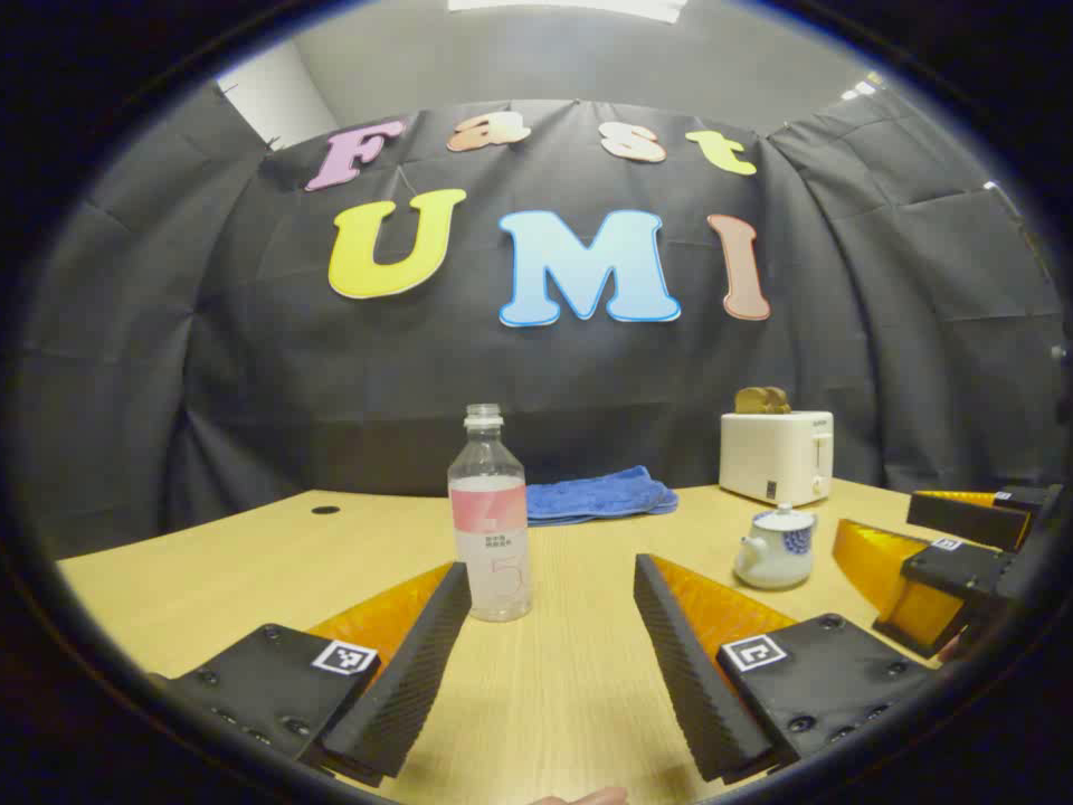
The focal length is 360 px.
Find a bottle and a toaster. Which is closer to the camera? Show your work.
Bottle: pixel (490, 515), depth ~ 27.4 cm
Toaster: pixel (777, 455), depth ~ 51.7 cm
Depths: 27.4 < 51.7
Closer to the camera: bottle
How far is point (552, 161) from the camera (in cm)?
75.9
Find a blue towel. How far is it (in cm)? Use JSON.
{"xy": [598, 496], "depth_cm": 63.6}
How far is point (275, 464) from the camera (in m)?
0.748
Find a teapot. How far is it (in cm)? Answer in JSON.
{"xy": [775, 547], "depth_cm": 26.5}
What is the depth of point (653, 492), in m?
0.622
